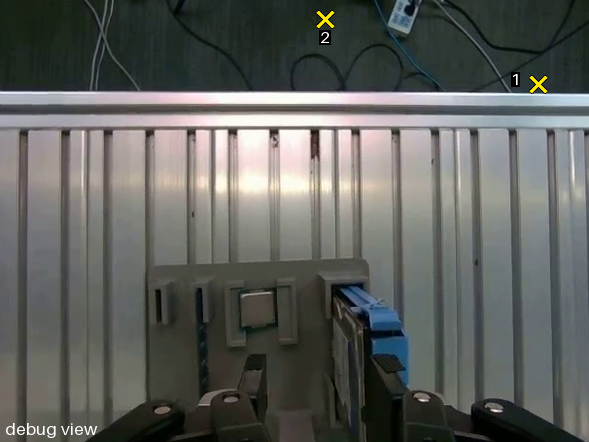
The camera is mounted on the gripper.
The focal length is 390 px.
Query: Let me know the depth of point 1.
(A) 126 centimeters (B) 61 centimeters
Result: A
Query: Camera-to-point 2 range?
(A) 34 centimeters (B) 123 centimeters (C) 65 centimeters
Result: B
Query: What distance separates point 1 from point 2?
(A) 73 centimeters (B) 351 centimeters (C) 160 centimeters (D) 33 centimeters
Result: A
